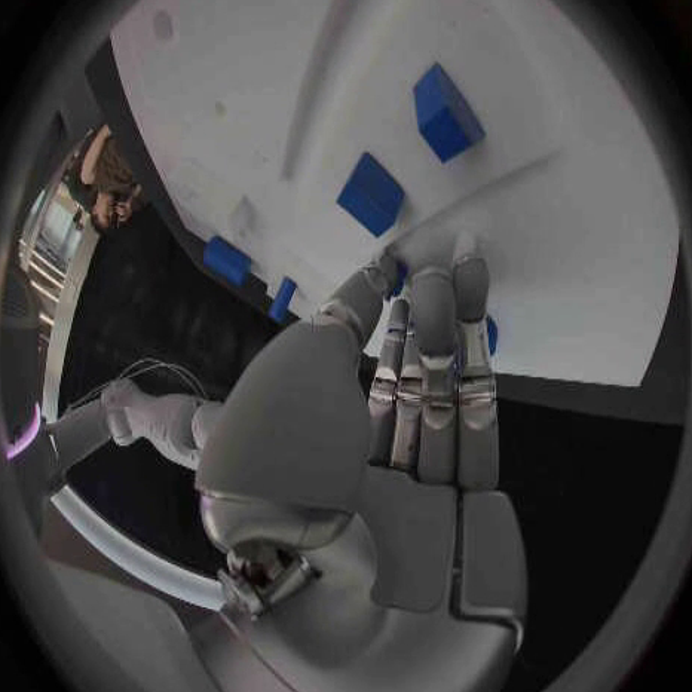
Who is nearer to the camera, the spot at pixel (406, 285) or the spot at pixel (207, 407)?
The spot at pixel (406, 285).
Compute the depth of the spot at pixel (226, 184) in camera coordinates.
Around 12.1 centimeters.
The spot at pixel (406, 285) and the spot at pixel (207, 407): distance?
Around 34.0 centimeters.
